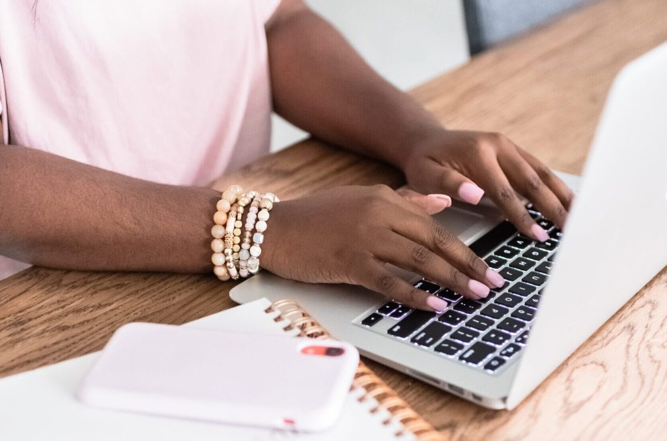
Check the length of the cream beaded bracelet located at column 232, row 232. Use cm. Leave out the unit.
6.7

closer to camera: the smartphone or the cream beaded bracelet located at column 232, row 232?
smartphone

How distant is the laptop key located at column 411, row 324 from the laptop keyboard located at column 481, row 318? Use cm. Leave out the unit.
4.7

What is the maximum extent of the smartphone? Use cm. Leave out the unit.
15.4

